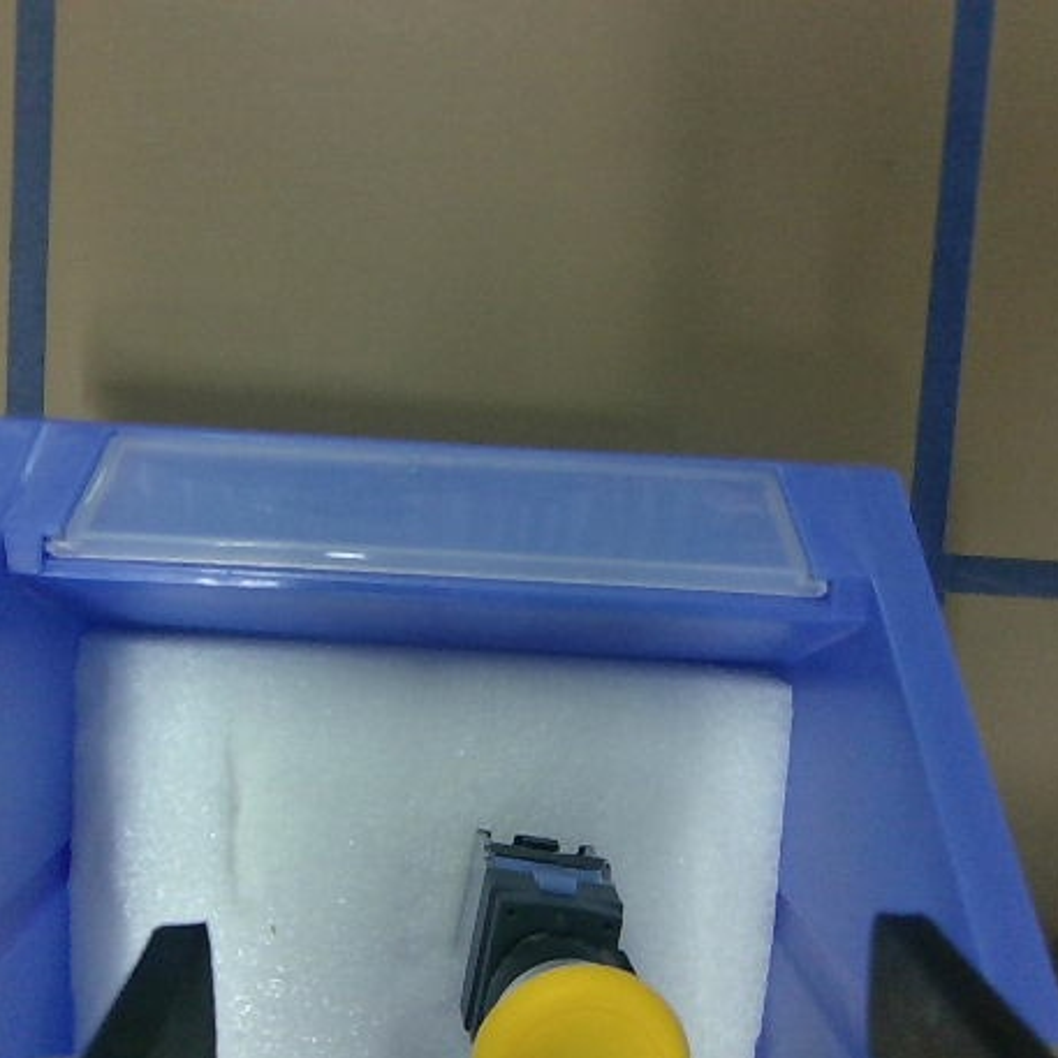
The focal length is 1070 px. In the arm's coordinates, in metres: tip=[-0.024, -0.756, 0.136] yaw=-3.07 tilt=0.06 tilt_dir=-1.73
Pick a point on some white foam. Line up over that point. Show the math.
White foam: at (397, 767)
Going straight down, the gripper lands at: (497, 777)
Gap right in the picture ≈ -0.024 m
Gap up in the picture ≈ 0.003 m
Picture right, in the arm's axes = (cos(yaw), sin(yaw)) = (cos(-3.07), sin(-3.07)) = (-0.997, -0.072)
Picture up, in the arm's axes = (-sin(yaw), cos(yaw)) = (0.072, -0.997)
Move = gap right × picture right + gap up × picture up = -0.024 × (-0.997, -0.072) + 0.003 × (0.072, -0.997) = (0.024, -0.001) m
Goal = tip + move = (-0.024, -0.756) + (0.024, -0.001) = (0.000, -0.757) m
Distance to move = √(0.024² + (-0.001)²) = 0.024 m
Lined up before the move (within 0.02 m)? 0.024 ≥ 0.02, so no
